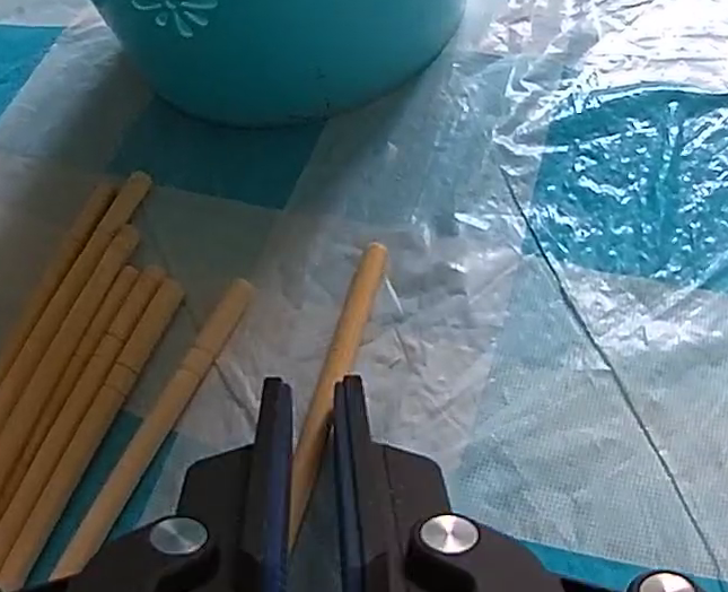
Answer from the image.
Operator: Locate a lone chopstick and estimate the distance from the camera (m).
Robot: 350,313, 0.150m
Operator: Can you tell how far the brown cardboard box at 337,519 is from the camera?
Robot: I don't see any brown cardboard box in this image.
